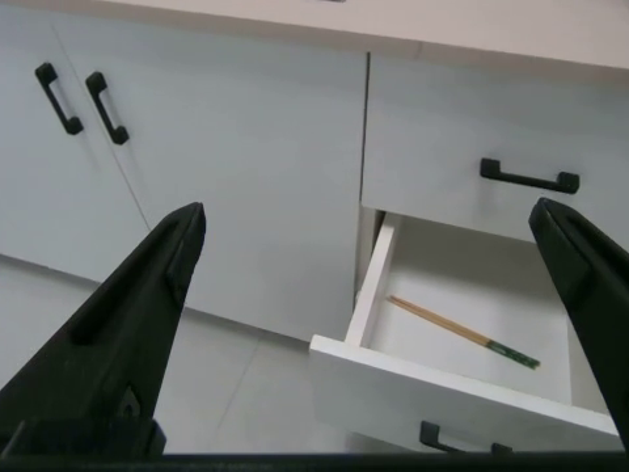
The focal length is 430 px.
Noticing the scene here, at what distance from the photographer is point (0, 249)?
108.3 cm

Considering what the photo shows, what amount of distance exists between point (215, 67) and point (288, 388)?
68.9 cm

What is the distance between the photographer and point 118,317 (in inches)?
3.50

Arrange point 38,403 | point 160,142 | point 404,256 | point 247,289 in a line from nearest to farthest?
point 38,403 → point 160,142 → point 404,256 → point 247,289

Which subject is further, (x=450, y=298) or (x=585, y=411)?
(x=450, y=298)

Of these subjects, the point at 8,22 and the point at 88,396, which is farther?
the point at 8,22

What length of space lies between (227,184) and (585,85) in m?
0.458

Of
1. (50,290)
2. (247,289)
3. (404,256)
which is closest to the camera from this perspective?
(404,256)

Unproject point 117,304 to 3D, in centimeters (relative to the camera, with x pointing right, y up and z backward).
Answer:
(-4.1, -1.4, -9.2)

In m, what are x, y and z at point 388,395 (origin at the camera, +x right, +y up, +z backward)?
(0.082, -0.176, -0.466)

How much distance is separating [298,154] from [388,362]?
280mm

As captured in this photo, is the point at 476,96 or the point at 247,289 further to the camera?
the point at 247,289

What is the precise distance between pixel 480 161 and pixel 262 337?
0.704m

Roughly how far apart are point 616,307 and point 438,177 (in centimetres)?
43.5

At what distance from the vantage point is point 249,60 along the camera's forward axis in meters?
0.481

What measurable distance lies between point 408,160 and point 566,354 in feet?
1.255

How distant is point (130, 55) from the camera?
534mm

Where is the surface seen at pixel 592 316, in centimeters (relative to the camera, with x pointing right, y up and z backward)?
(6.6, -1.9, -9.7)

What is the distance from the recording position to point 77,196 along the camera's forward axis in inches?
31.42

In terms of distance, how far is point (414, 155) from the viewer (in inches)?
19.51

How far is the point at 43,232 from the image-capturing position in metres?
0.943

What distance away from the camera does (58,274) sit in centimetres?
118.4

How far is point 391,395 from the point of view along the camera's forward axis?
0.465 metres
